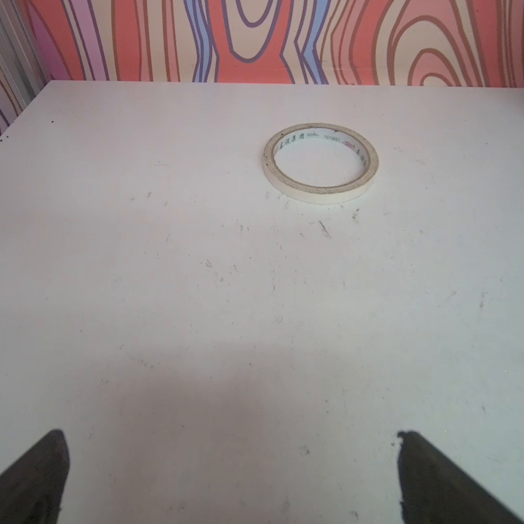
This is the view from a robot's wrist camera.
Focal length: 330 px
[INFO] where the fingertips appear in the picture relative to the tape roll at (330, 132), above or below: Below.
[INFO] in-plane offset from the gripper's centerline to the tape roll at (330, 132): 3.6 inches to the right, then 2.0 inches up.
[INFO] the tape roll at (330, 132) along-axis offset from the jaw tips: 9.8 inches.
